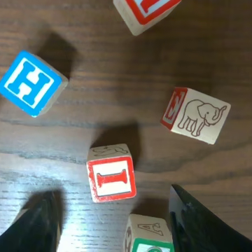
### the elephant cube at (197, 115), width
About 1.5 in.

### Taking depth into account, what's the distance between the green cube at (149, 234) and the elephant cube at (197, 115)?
About 3.6 in.

